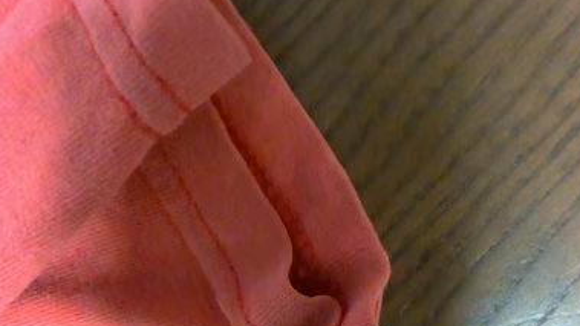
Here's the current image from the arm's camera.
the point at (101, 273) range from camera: 9.7 centimeters
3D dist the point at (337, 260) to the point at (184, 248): 2.9 centimeters
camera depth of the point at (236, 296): 9.3 centimeters
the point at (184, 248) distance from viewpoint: 9.4 centimeters
